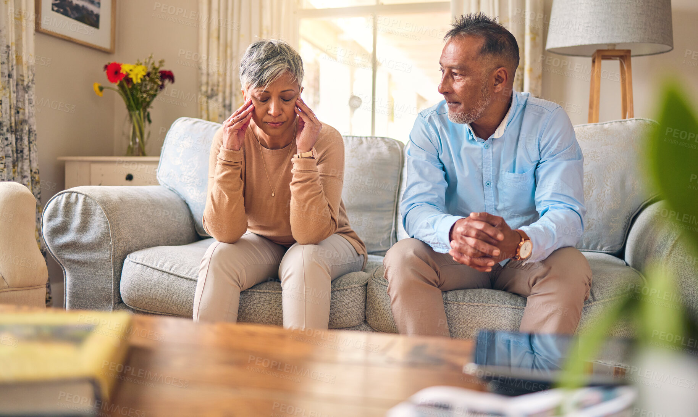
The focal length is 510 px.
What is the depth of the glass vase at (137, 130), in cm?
309.2
